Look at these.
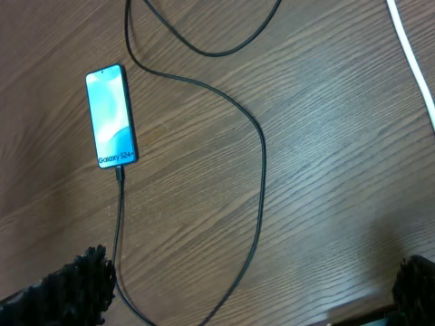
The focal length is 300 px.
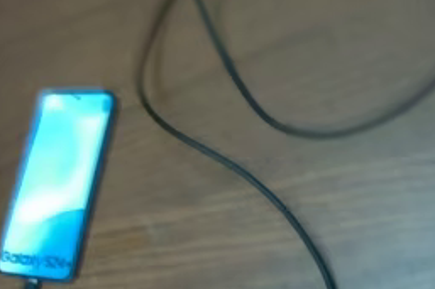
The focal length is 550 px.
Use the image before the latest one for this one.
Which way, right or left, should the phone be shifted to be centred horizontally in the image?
Right
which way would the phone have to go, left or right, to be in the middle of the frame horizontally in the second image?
Right
